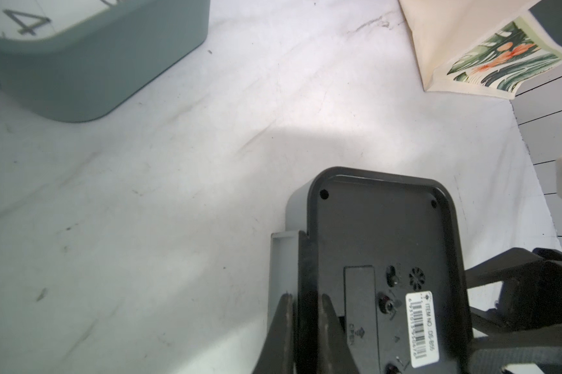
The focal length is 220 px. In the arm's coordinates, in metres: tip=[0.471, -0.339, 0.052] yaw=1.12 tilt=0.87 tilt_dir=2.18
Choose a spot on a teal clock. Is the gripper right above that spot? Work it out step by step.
Teal clock: at (81, 54)
Where the gripper would land: (277, 292)
Offset right in the picture ≈ -0.086 m
Offset up in the picture ≈ 0.084 m
Picture right, in the arm's axes = (cos(yaw), sin(yaw)) = (cos(1.12), sin(1.12)) = (0.436, 0.900)
Picture up, in the arm's axes = (-sin(yaw), cos(yaw)) = (-0.900, 0.436)
Move = offset right × picture right + offset up × picture up = -0.086 × (0.436, 0.900) + 0.084 × (-0.900, 0.436) = (-0.113, -0.041) m
Target = tip + move = (0.471, -0.339) + (-0.113, -0.041) = (0.358, -0.380) m
Length of the move = √((-0.113)² + (-0.041)²) = 0.120 m
Lined up (within 0.02 m)? 0.120 ≥ 0.02, so no
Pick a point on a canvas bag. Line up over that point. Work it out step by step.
Canvas bag: at (484, 37)
Where the gripper would land: (277, 292)
Offset right in the picture ≈ 0.181 m
Offset up in the picture ≈ 0.198 m
Picture right, in the arm's axes = (cos(yaw), sin(yaw)) = (cos(1.12), sin(1.12)) = (0.436, 0.900)
Picture up, in the arm's axes = (-sin(yaw), cos(yaw)) = (-0.900, 0.436)
Move = offset right × picture right + offset up × picture up = 0.181 × (0.436, 0.900) + 0.198 × (-0.900, 0.436) = (-0.099, 0.249) m
Target = tip + move = (0.471, -0.339) + (-0.099, 0.249) = (0.372, -0.090) m
Length of the move = √((-0.099)² + 0.249²) = 0.268 m
Lined up before the move (within 0.02 m)? 0.268 ≥ 0.02, so no
